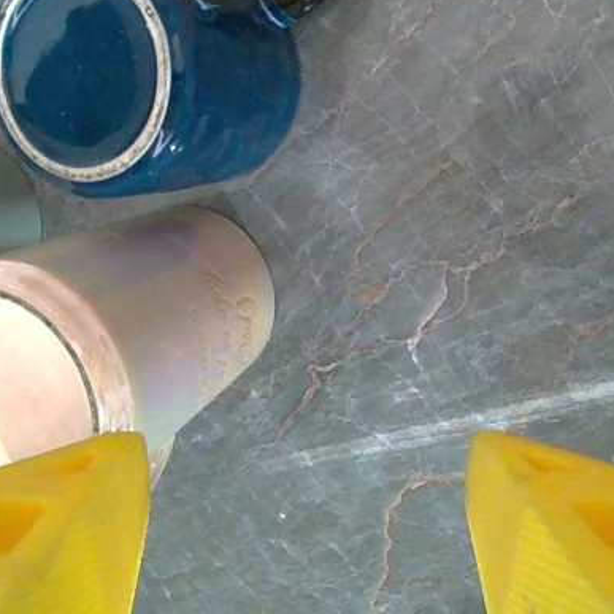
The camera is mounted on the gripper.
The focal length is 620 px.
Would tapping the dark blue glazed mug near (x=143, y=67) from the right move it closer to the middle of the image?
no

Which way should the camera pan to push the dark blue glazed mug out of the frame as quickly as possible: left or right?
right

